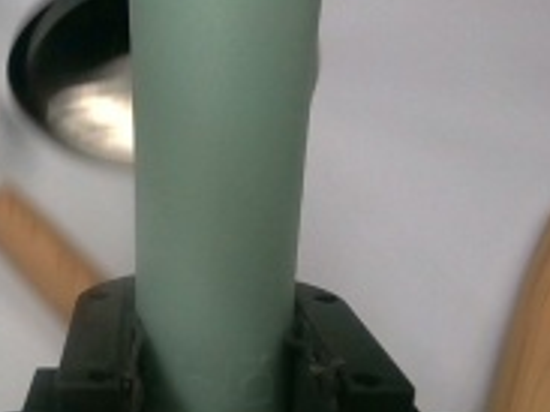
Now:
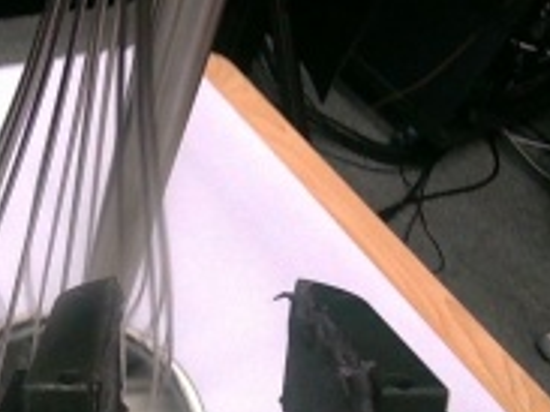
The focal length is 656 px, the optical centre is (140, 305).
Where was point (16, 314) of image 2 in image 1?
out of view
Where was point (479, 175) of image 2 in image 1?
out of view
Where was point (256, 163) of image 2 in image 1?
out of view
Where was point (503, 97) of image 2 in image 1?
out of view
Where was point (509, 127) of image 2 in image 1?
out of view
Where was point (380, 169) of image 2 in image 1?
out of view
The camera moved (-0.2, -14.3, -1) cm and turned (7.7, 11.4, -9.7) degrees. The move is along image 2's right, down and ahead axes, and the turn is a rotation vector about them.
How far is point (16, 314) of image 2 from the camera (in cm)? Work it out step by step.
Match in image 1: out of view, so can't triangulate
Depth by eye: about 36.9 cm
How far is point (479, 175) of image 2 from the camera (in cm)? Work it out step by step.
Match in image 1: out of view, so can't triangulate
Depth by eye: about 173.5 cm
